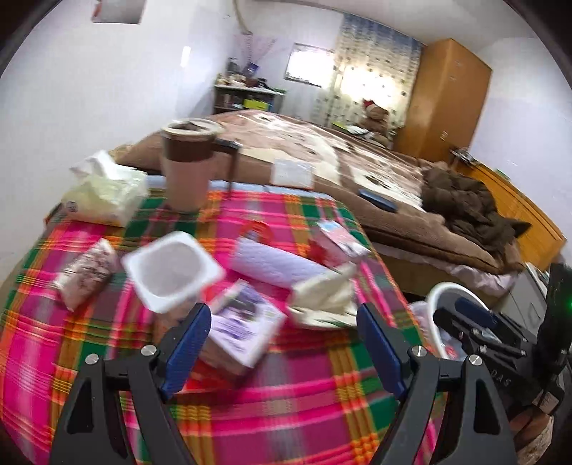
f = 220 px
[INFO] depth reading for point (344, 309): 9 inches
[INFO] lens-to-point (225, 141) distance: 11 inches
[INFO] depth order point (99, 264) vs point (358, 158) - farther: point (358, 158)
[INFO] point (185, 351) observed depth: 3 inches
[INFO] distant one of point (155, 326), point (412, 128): point (412, 128)
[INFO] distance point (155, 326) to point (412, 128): 99 inches
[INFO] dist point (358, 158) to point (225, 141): 41 inches
